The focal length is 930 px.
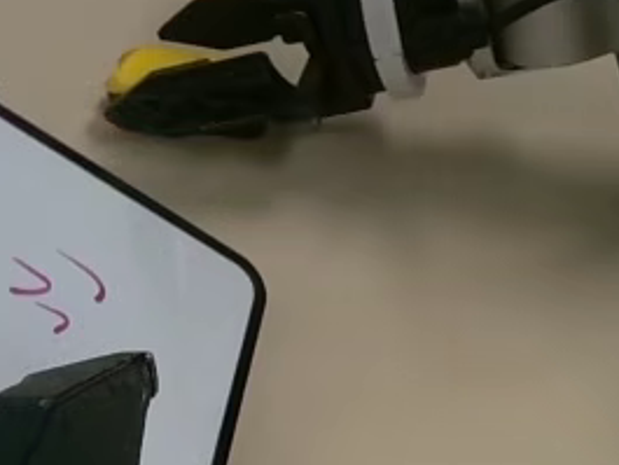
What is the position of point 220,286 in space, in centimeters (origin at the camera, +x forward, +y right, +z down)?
(28.7, -2.7, 1.7)

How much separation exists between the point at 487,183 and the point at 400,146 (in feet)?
0.133

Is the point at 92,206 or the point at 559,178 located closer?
the point at 92,206

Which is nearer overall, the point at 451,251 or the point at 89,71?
the point at 451,251

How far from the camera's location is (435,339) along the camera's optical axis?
0.306 meters

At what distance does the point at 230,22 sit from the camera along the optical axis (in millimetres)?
368

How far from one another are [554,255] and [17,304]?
0.191 meters

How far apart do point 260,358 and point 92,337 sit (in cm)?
6.8

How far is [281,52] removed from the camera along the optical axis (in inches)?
15.72

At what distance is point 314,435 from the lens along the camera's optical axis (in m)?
0.275

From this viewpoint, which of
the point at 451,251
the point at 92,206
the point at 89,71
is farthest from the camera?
the point at 89,71

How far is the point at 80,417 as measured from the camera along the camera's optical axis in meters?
0.082

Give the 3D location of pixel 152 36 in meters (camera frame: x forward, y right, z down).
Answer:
(0.440, -0.071, -0.090)

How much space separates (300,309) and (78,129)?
0.437ft

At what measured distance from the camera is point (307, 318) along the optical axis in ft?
1.022

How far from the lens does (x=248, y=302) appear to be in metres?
0.290

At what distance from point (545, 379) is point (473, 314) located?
1.39 inches

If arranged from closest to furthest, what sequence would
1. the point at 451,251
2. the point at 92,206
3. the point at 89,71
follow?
the point at 92,206
the point at 451,251
the point at 89,71

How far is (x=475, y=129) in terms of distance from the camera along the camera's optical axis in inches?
15.40

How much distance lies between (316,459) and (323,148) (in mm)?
151

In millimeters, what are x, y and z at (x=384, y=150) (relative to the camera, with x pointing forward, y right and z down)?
(381, 31, -33)

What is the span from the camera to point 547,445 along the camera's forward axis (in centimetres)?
27.4
